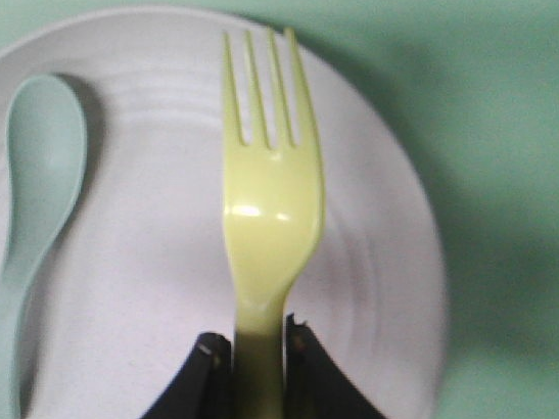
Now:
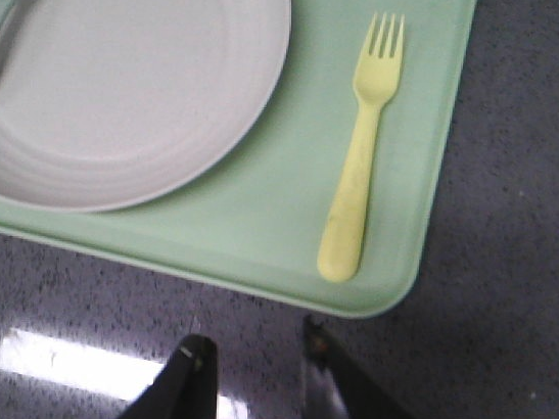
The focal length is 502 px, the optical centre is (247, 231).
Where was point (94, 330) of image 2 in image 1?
out of view
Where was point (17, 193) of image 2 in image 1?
out of view
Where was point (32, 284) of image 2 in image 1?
out of view
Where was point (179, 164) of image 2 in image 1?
out of view
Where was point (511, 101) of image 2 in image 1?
out of view
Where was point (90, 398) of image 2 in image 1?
out of view
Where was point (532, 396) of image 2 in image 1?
out of view
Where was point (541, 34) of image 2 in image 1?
out of view
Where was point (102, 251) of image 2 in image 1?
out of view
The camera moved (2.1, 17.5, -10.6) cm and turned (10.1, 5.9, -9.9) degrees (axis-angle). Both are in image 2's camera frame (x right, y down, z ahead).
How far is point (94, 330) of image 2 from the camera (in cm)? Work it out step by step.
In image 1: out of view, so can't triangulate
Estimated depth ~ 28.3 cm
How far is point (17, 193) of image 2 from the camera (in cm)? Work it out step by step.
In image 1: out of view, so can't triangulate
Estimated depth ~ 27.0 cm
